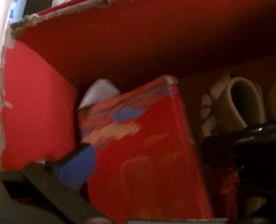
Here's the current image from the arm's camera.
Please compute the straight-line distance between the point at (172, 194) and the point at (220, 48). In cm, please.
11.6 cm.

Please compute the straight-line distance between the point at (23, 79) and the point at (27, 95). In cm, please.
0.9 cm.

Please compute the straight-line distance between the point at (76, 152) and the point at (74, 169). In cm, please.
1.0 cm.

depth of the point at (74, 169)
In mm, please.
120 mm.

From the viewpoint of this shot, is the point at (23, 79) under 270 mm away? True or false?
True.

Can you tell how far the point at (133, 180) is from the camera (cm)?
17.5 cm.

